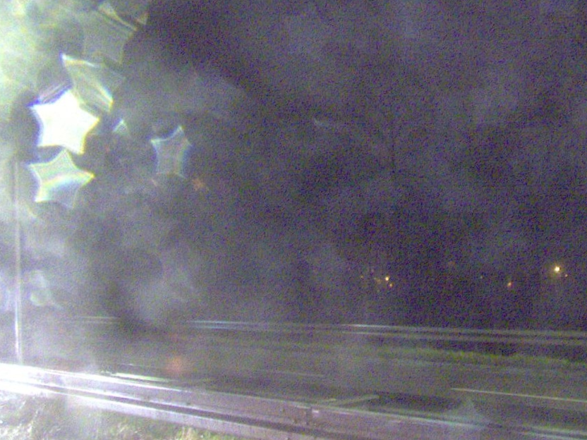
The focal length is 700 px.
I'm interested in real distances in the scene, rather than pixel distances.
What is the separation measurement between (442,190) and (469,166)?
98.8 inches

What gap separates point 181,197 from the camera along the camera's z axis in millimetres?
57144

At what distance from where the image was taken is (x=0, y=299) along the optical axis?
53533 millimetres

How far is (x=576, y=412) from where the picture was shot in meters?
8.37

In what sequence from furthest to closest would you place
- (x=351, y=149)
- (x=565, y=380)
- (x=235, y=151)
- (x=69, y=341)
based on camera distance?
(x=235, y=151) > (x=351, y=149) > (x=69, y=341) > (x=565, y=380)

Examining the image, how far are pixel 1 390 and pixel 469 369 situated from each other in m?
9.93

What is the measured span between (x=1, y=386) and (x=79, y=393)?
1960 millimetres

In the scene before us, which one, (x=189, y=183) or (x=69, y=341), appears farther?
(x=189, y=183)

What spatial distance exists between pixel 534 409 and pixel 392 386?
3484 mm

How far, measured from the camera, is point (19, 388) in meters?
7.70

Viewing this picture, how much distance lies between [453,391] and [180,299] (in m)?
23.7

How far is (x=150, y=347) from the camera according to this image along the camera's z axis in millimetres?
24984

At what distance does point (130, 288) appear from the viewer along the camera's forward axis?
3599 cm

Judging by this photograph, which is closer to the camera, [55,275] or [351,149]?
[351,149]

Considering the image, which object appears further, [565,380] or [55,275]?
[55,275]

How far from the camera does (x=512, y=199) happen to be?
33.1m

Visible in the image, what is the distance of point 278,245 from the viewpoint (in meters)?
50.1

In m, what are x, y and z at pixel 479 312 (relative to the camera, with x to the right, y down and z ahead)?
(9.81, 4.69, 36.04)

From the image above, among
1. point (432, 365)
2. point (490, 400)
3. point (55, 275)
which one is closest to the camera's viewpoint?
point (490, 400)

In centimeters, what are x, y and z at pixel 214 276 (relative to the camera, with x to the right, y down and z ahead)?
(-377, 270, 3475)

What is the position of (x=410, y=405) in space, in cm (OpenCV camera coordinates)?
(153, 236, 894)

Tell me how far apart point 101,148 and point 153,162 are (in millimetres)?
14304

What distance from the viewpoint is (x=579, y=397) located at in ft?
31.8
